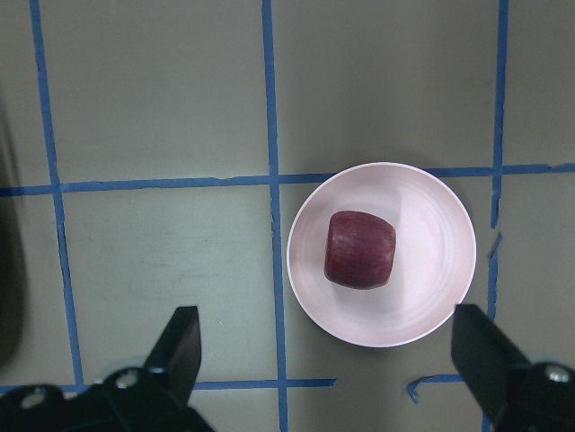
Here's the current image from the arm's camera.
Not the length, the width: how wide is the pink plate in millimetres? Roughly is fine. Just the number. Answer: 198
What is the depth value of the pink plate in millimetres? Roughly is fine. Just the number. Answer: 465
